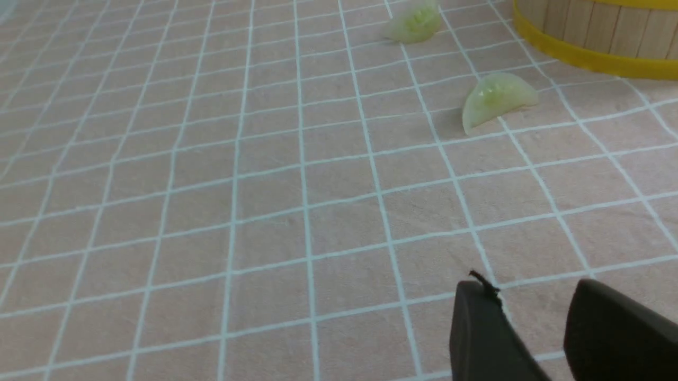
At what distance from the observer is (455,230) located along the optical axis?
0.895 ft

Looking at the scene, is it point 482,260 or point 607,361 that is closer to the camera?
point 607,361

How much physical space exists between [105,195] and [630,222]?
1.098ft

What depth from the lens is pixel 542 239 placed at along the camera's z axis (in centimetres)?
26.0

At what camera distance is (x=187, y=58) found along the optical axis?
1.554 ft

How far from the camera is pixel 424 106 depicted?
36.1 cm

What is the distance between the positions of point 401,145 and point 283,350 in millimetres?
164

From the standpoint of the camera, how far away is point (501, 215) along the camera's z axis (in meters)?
0.276

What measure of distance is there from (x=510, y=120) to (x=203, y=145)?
8.91 inches

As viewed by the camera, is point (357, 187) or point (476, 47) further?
point (476, 47)

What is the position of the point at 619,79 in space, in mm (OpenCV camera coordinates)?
(202, -85, 349)

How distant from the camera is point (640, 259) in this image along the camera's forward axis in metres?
0.243

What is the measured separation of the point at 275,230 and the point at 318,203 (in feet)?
0.108

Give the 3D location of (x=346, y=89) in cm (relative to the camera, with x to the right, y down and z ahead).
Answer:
(0.4, -8.8, 39.4)

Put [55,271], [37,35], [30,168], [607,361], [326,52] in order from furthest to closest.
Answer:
[37,35]
[326,52]
[30,168]
[55,271]
[607,361]

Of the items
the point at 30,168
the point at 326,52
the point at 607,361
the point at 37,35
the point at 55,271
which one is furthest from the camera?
the point at 37,35

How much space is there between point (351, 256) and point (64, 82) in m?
0.377

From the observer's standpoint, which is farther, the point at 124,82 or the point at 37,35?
the point at 37,35

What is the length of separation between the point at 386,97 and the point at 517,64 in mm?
107

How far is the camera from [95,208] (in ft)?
1.100

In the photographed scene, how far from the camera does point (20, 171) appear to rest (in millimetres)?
380

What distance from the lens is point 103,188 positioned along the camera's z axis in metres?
0.349

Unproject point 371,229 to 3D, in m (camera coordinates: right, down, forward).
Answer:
(0.017, 0.020, 0.283)
